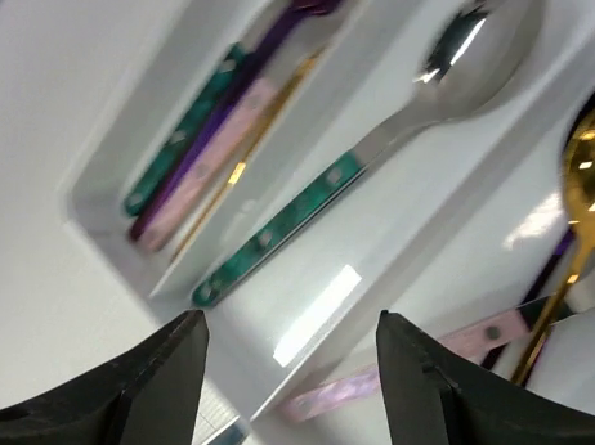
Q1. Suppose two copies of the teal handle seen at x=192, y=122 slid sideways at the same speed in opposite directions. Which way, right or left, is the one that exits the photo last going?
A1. right

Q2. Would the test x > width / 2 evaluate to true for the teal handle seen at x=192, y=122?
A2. no

